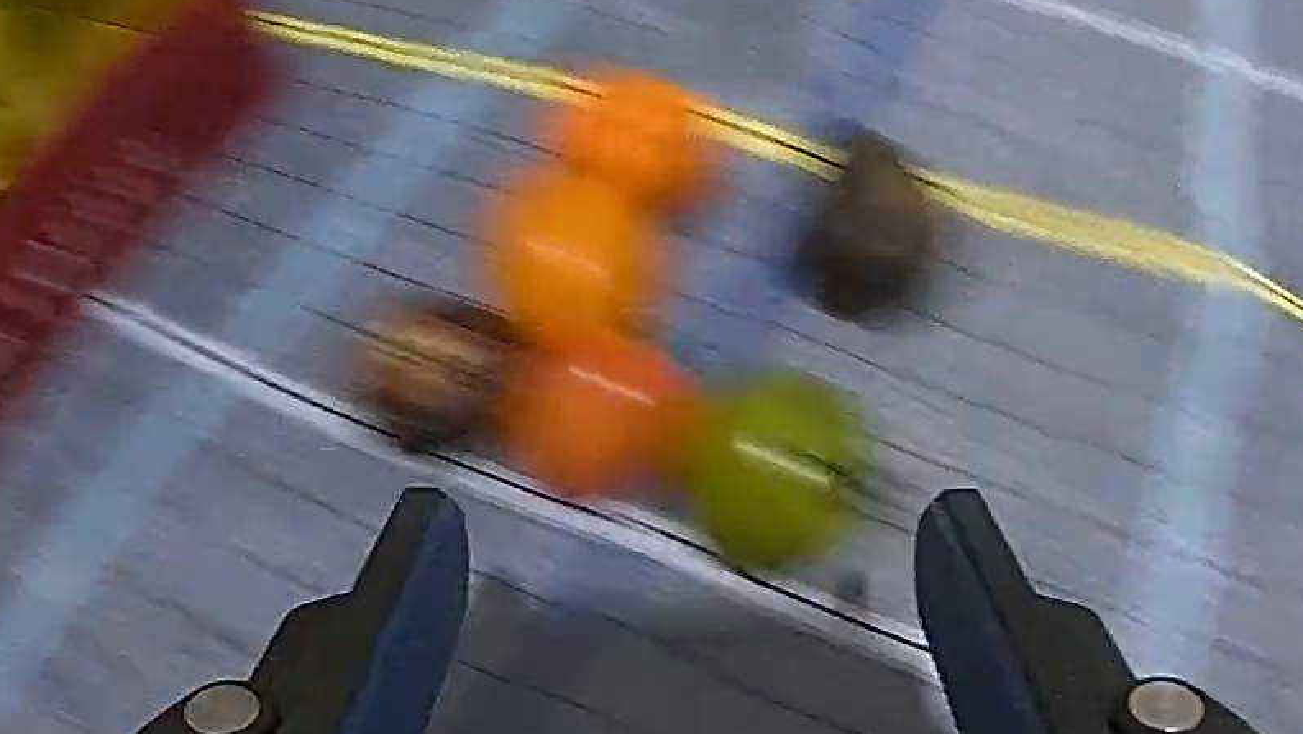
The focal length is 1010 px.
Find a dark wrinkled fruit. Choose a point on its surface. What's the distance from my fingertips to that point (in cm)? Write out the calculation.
Where the fingertips would meet: pixel (694, 526), depth ≈ 12.9 cm
Dark wrinkled fruit: pixel (434, 363), depth ≈ 18.8 cm
Ahead = object depth - fingertip depth = 18.8 - 12.9 = 5.9 cm
Right of the fingertips ≈ -4.9 cm
Down from the fingertips ≈ -1.5 cm
Straight-line distance = √(ahead² + right² + down²) = √(5.9² + (-4.9)² + (-1.5)²) = 7.8 cm
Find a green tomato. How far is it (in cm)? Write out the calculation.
Location: (780, 444)
Edge pixels: (744, 567), (805, 375)
Size in the image = √((805 - 744)² + (567 - 375)²) = 201 px
True size ≈ 3.4 cm
Distance = focal length × true size / size in the image = 1010 × 3.4 / 201 = 17.1 cm
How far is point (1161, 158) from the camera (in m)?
0.252
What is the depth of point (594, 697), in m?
0.163
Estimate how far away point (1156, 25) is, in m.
0.294
